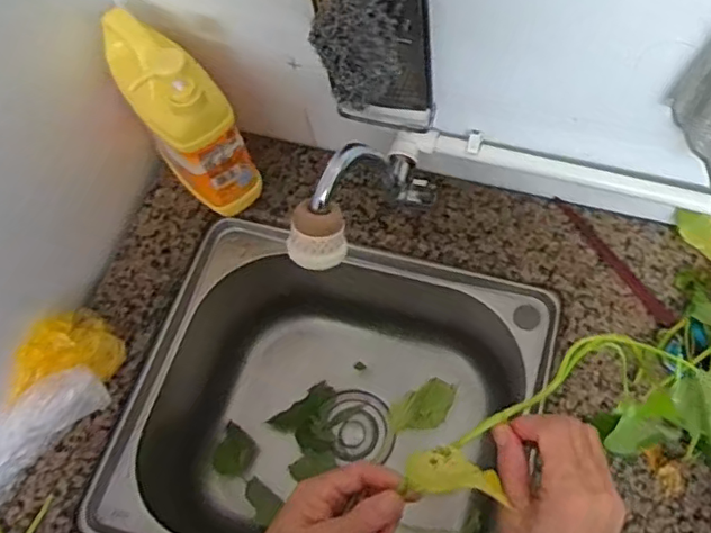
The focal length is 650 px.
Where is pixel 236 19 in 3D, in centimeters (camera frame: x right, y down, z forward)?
(-11.9, -25.2, 67.4)

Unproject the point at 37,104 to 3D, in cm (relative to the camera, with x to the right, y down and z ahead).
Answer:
(-30.2, -15.7, 65.9)

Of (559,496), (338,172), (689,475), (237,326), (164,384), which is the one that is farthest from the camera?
(237,326)

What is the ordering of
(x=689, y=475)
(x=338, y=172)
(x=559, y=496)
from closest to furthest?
1. (x=559, y=496)
2. (x=338, y=172)
3. (x=689, y=475)

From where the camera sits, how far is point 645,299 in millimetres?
686

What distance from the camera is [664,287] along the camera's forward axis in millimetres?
690

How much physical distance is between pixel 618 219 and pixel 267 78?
0.431 metres

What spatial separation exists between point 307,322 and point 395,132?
302 mm

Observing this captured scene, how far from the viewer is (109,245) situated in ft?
2.483

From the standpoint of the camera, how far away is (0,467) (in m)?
0.663

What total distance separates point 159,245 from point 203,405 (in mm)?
200

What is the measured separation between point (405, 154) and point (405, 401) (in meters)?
0.306

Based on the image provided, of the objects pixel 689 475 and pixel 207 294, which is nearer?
pixel 689 475

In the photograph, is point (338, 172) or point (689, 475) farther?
point (689, 475)

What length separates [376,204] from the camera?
0.767 metres

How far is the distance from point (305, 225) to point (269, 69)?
10.45 inches

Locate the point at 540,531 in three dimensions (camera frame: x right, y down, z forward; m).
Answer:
(0.112, 0.159, 0.386)

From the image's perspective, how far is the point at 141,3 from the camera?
0.635 metres

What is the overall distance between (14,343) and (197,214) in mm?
226

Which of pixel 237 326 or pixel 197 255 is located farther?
pixel 237 326

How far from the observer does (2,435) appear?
65.7 cm

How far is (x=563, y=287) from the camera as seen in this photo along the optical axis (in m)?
0.709

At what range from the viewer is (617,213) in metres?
0.733
